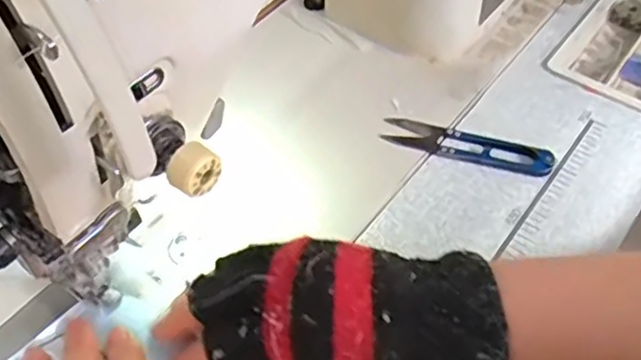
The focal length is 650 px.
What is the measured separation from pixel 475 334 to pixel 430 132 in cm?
17.0

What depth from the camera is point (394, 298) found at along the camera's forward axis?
0.917ft

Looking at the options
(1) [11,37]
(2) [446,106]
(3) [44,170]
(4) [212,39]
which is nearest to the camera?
(1) [11,37]

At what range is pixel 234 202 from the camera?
385mm

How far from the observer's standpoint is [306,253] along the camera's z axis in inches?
11.54

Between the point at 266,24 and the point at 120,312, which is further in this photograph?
the point at 266,24

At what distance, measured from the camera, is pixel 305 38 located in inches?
18.77

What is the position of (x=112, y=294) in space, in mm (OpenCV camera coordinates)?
(-110, 61, 342)

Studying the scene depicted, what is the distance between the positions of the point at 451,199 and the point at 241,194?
12.6cm

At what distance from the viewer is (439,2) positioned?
42.9 cm

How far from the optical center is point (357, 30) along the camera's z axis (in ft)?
1.561

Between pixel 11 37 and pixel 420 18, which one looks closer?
pixel 11 37

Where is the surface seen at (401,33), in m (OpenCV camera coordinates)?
(0.057, -0.103, 0.455)

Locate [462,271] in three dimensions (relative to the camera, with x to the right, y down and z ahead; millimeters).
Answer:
(65, 42, 298)

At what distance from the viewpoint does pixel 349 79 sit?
0.449 metres

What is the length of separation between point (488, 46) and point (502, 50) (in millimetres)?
11

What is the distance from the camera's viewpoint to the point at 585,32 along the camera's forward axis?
484 mm

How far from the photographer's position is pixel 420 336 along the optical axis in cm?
27.4

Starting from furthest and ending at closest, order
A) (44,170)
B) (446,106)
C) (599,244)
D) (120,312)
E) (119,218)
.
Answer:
(446,106) > (599,244) > (120,312) > (119,218) > (44,170)

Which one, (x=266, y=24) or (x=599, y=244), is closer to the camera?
(x=599, y=244)

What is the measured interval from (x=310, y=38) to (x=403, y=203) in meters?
0.161

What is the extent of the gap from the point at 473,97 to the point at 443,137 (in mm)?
44

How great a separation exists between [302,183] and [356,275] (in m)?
0.117
